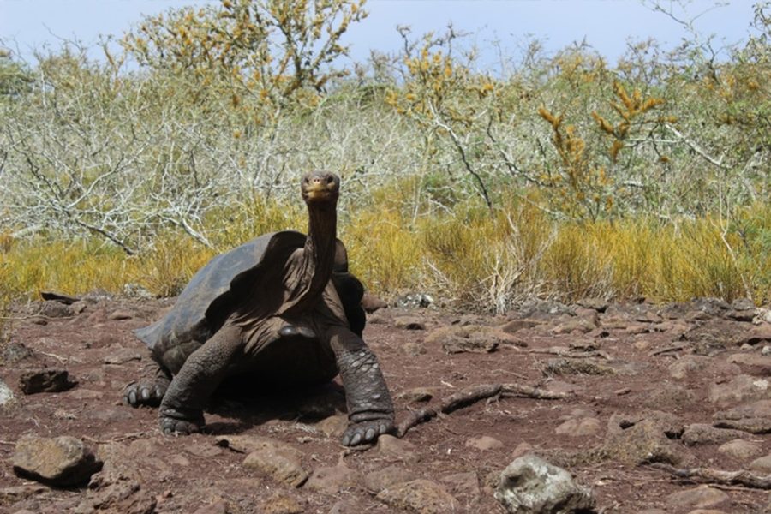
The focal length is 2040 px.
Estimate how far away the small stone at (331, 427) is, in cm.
693.4
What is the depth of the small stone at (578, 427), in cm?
642.2
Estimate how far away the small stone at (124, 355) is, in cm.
943.0
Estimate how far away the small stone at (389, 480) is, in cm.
551.2
